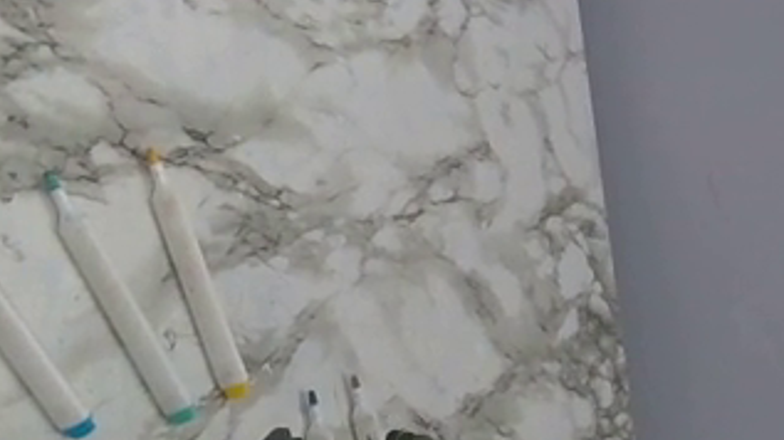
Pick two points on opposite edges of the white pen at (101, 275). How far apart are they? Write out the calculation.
Actual size ≈ 10.9 cm
Opposite edges: (45, 178), (185, 420)
Size in the image = √((185 − 45)² + (420 − 178)²) = 280 px
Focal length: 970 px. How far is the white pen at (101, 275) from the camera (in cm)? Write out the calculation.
Distance from the camera = focal length × actual size / size in the image = 970 × 10.9 / 280 = 37.8 cm
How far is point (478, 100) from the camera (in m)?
0.630
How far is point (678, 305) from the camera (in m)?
0.782
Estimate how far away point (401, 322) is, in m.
0.538
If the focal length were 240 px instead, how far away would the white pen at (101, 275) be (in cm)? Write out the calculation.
Distance from the camera = focal length × actual size / size in the image = 240 × 10.9 / 280 = 9.3 cm
